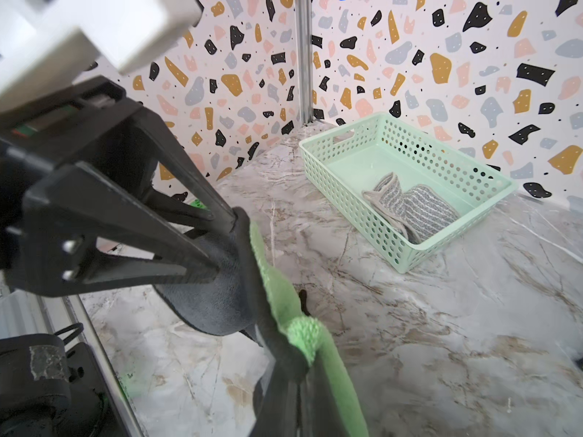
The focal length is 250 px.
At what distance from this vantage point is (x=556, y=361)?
11.92 inches

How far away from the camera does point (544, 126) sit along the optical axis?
44.4cm

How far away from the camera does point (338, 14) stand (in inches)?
23.35

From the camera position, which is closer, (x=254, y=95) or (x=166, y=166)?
(x=166, y=166)

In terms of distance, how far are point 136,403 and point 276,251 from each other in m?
0.271

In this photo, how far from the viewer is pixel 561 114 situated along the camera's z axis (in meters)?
0.420

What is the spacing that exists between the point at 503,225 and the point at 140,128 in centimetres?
58.0

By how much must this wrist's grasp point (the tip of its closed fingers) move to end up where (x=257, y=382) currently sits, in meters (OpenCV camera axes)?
(-0.044, 0.134, 0.202)

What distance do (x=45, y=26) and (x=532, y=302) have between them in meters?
0.546

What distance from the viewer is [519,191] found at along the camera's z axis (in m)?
0.524

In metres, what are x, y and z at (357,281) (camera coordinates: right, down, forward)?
(0.109, 0.097, 0.400)

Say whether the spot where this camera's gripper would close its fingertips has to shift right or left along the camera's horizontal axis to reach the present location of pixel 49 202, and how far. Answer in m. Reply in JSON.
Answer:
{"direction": "left", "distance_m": 0.089}

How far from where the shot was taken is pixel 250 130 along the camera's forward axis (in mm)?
696

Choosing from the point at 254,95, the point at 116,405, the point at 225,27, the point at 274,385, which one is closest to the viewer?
the point at 274,385

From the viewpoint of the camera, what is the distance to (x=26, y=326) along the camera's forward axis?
398mm

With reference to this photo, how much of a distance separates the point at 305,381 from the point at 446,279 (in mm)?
406

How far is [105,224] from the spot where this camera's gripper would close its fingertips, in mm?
92

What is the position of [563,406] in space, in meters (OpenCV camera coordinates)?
(0.316, 0.203, 0.275)

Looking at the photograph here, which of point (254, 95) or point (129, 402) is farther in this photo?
point (254, 95)

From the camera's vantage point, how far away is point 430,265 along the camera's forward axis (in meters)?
0.409

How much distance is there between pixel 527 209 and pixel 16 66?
26.82 inches

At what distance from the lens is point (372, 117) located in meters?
0.594

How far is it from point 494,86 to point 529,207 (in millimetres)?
233

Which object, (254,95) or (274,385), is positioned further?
(254,95)

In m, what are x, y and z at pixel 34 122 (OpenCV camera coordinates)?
(-0.102, -0.035, 0.100)

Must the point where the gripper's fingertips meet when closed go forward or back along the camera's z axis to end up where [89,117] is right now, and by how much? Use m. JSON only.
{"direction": "forward", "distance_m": 0.020}

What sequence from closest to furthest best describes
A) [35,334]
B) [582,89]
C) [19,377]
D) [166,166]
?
[166,166], [19,377], [35,334], [582,89]
